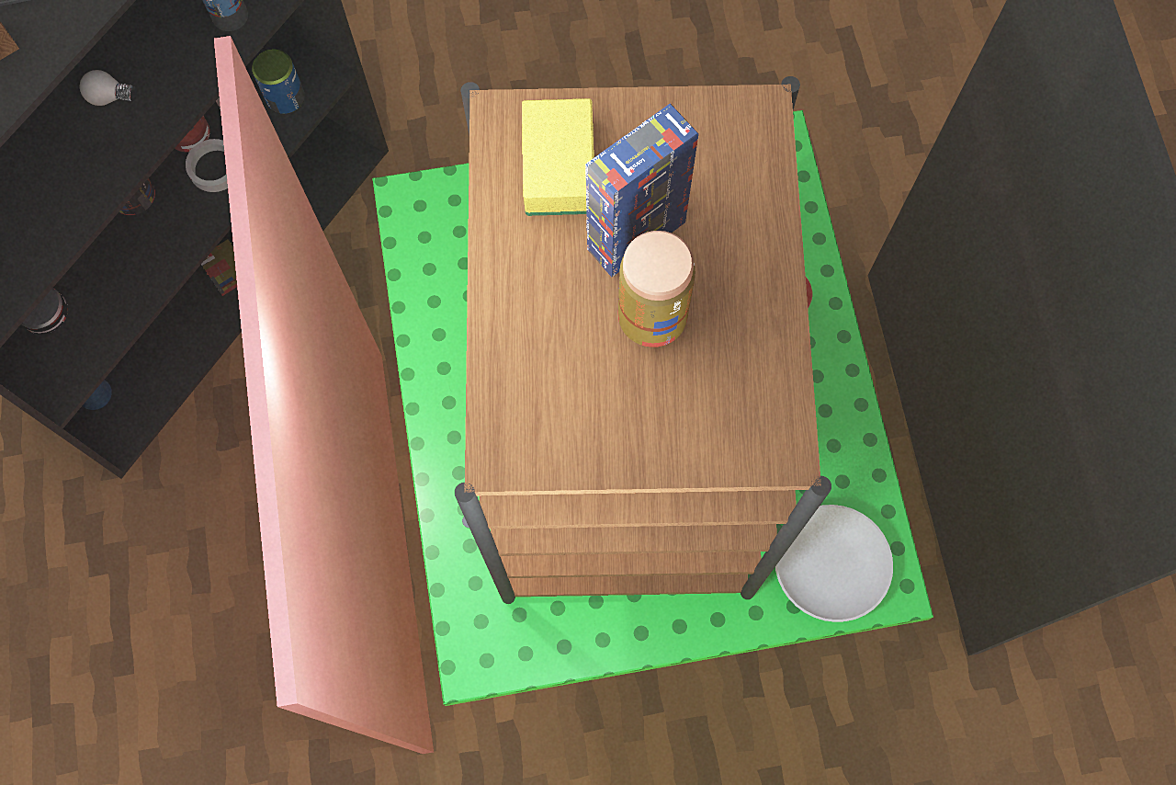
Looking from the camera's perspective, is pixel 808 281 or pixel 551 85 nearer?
pixel 808 281

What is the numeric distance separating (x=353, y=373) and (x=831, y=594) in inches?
34.94

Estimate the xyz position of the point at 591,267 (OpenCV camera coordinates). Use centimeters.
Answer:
(0.3, -11.8, 120.2)

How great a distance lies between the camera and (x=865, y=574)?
5.556 feet

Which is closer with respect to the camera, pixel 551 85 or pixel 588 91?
pixel 588 91

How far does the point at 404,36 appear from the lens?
2.84 m

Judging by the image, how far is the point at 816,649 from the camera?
2.41 m

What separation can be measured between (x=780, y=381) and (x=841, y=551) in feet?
1.99

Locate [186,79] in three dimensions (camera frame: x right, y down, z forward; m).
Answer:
(-0.656, -0.510, 2.075)

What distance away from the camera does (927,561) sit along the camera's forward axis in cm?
246.3

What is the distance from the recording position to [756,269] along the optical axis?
1.20 meters

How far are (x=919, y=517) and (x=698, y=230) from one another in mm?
1444

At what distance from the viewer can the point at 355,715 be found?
1602mm

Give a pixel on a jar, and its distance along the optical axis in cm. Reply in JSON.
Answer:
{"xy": [655, 288], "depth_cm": 106.0}

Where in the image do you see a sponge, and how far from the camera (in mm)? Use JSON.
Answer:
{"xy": [556, 155], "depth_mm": 1194}

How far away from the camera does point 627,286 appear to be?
1079 millimetres

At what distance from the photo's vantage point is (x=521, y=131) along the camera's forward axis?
1.25m

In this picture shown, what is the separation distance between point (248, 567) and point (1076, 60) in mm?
1720
